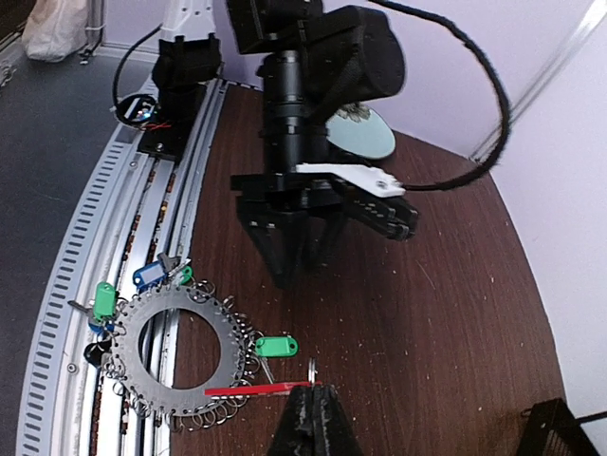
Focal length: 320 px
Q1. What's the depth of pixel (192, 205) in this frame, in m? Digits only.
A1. 0.402

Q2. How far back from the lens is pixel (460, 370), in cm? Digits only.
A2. 40.0

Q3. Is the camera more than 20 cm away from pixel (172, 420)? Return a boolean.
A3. True

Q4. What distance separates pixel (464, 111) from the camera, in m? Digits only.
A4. 0.731

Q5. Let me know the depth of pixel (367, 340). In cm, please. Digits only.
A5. 38.1

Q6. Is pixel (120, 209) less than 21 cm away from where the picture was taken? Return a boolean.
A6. False

